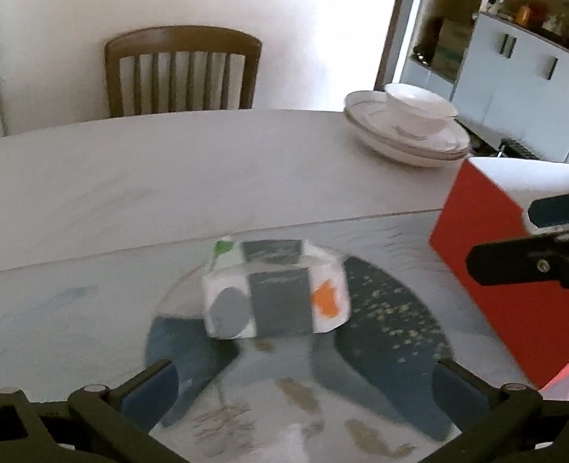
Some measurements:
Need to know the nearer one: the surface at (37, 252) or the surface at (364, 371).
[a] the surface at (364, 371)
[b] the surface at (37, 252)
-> [a] the surface at (364, 371)
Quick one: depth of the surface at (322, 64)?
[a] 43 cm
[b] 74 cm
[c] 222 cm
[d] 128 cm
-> [d] 128 cm
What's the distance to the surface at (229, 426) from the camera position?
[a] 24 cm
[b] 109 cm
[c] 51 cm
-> [a] 24 cm
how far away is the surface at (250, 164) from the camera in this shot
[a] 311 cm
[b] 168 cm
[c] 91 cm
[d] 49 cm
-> [d] 49 cm
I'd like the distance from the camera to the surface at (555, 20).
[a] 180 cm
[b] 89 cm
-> [a] 180 cm
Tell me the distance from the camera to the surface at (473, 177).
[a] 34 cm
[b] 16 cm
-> [a] 34 cm
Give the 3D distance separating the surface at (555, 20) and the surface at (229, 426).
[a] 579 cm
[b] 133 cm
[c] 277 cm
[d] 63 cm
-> [c] 277 cm
